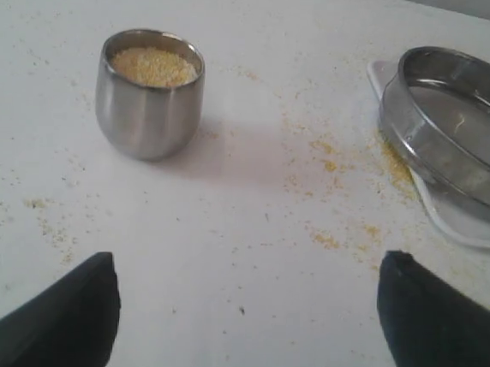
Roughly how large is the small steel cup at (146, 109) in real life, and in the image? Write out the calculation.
Actual size ≈ 9.2 cm
Edges: (140, 159), (157, 31)
Size in the image = √((157 − 140)² + (159 − 31)²) = 129 px
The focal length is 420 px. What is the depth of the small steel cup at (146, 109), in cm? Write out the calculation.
Distance from the camera = focal length × actual size ÷ size in the image = 420 × 9.2 ÷ 129 = 30.0 cm
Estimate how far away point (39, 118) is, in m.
0.32
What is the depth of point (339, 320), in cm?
26.5
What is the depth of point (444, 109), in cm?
47.5
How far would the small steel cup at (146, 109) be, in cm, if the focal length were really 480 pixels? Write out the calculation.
Distance from the camera = focal length × actual size ÷ size in the image = 480 × 9.2 ÷ 129 = 34.2 cm
